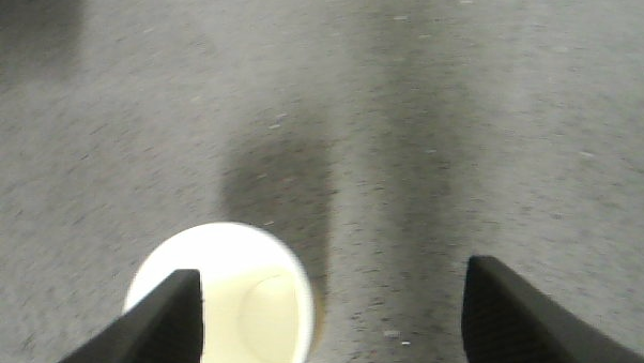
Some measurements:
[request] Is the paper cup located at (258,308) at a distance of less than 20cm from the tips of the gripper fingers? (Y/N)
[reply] N.
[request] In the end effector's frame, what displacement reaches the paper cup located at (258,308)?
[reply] 4.7cm left, then 15.7cm down, then 20.5cm forward.
